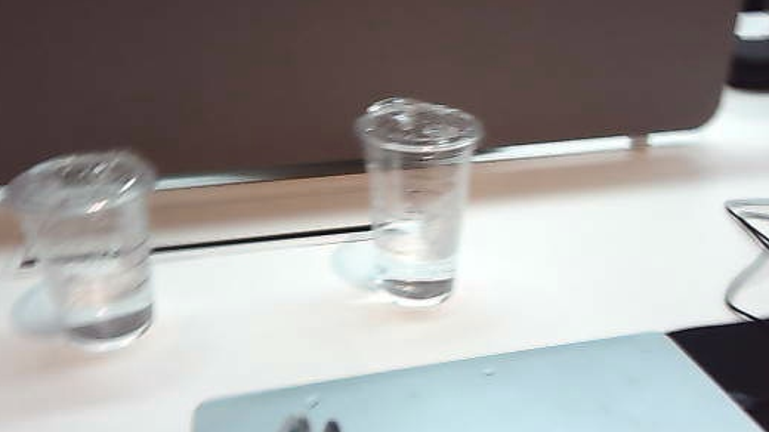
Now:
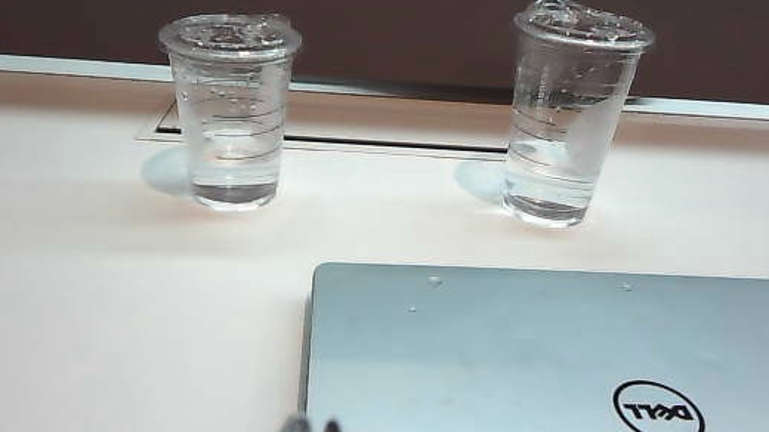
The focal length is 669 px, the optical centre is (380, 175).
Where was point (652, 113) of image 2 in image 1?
[510, 159]
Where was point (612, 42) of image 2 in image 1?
[445, 144]
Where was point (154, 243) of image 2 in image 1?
[29, 404]
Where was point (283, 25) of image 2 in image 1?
[133, 160]
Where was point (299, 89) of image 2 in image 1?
[165, 187]
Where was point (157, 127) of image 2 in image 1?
[23, 261]
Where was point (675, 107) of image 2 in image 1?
[528, 151]
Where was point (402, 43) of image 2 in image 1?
[267, 130]
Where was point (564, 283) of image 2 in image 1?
[432, 378]
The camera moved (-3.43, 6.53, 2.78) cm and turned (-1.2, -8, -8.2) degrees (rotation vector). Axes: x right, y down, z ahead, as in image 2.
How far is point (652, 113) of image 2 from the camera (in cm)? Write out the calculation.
Match in image 1: (510, 159)
Lens distortion: small
Without the rotation = (510, 159) rotated by (1.2, 8, 8.2) degrees = (612, 170)
Shift in y = 170 − 113 = 57 px
Pixels from centre = 170 − 175 = -5 px
Depth = (focal length × move down − pixels from centre × move ahead) / shift = (669 × 6.53 − (-5) × 2.78) / 57 = (4368.57 − (-13.9)) / 57 = 4382.47 / 57 = 76.9 cm
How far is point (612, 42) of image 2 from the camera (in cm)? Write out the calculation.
Match in image 1: (445, 144)
Lens distortion: small
Without the rotation = (445, 144) rotated by (1.2, 8, 8.2) degrees = (546, 146)
Shift in y = 146 − 42 = 104 px
Pixels from centre = 146 − 175 = -29 px
Depth = (focal length × move down − pixels from centre × move ahead) / shift = (669 × 6.53 − (-29) × 2.78) / 104 = (4368.57 − (-80.62)) / 104 = 4449.19 / 104 = 42.8 cm
